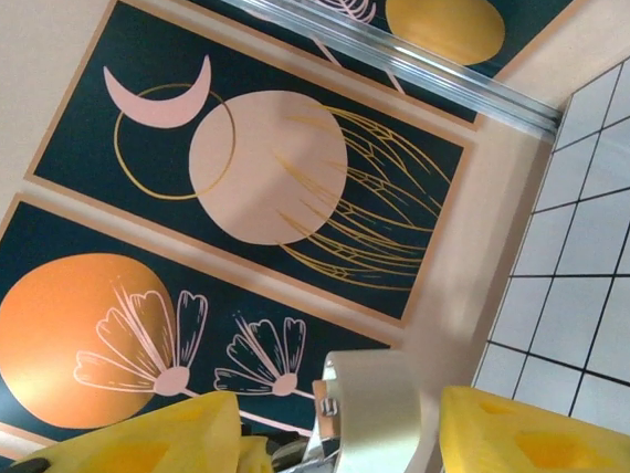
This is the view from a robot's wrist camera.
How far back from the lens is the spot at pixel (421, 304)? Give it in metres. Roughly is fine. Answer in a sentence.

From where the picture was taken, the spot at pixel (421, 304) is about 0.70 meters away.

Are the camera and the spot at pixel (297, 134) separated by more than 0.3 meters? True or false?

True.

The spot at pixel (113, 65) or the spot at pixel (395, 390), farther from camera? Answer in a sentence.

Between the spot at pixel (113, 65) and the spot at pixel (395, 390), the object deeper in the scene is the spot at pixel (113, 65).

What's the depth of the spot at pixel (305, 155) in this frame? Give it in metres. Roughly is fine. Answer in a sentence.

The camera sees the spot at pixel (305, 155) at a depth of 0.71 meters.

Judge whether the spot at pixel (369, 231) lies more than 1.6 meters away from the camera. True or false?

False.

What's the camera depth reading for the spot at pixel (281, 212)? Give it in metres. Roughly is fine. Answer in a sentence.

The depth of the spot at pixel (281, 212) is 0.70 meters.

